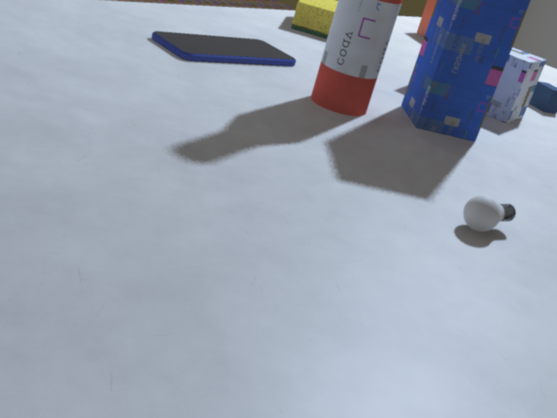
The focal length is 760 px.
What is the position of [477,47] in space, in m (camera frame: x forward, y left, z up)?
(0.747, -0.197, 0.160)

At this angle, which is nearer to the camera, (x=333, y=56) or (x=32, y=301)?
(x=32, y=301)

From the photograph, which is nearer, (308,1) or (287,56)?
(287,56)

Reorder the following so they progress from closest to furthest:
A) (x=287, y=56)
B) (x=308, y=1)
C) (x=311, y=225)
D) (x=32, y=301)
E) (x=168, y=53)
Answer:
(x=32, y=301) → (x=311, y=225) → (x=168, y=53) → (x=287, y=56) → (x=308, y=1)

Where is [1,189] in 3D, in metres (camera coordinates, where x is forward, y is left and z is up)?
(0.437, 0.161, 0.011)

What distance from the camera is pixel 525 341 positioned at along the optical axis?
43.7 centimetres

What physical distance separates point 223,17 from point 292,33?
100 mm

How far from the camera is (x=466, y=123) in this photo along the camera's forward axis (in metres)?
0.781

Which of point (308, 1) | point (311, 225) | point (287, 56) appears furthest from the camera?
point (308, 1)

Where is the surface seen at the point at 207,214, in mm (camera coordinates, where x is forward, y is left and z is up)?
(478, 45, -3)

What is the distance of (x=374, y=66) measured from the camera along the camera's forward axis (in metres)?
0.744

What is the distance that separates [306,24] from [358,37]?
1.189 feet

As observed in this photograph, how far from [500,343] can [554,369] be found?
31mm

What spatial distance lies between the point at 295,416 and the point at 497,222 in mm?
292

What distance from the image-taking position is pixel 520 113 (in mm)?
931

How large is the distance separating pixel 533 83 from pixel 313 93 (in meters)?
0.314

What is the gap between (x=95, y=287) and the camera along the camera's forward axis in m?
0.374

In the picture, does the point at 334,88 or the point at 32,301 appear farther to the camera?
the point at 334,88

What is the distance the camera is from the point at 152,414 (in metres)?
0.303

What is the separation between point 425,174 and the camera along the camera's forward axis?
65.7cm

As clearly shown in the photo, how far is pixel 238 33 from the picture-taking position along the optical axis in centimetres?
96.2

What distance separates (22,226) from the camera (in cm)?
40.7

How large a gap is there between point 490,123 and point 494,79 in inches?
4.91
